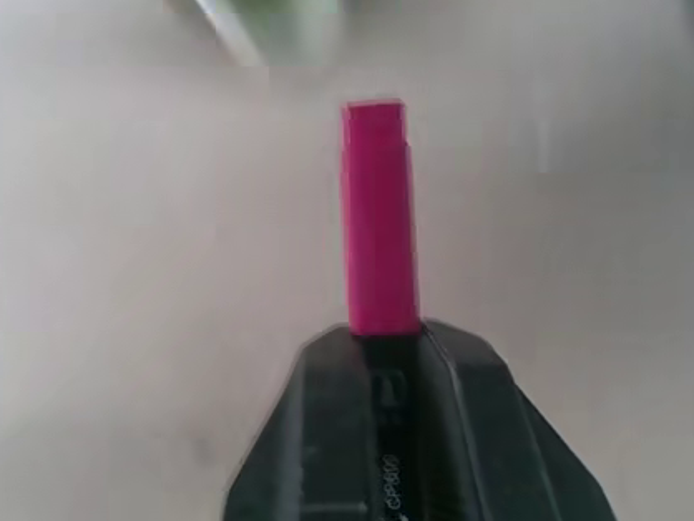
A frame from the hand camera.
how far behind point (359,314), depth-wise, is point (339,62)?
The extra depth of point (339,62) over point (359,314) is 4.9 in.
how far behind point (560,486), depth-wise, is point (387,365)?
The extra depth of point (387,365) over point (560,486) is 0.9 in.
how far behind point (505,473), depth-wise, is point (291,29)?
The extra depth of point (291,29) over point (505,473) is 6.2 in.
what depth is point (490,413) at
The photo places point (490,413) at a depth of 2.7 in.
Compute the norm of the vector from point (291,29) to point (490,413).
The estimated distance from point (490,413) to point (291,29) is 7.1 in.
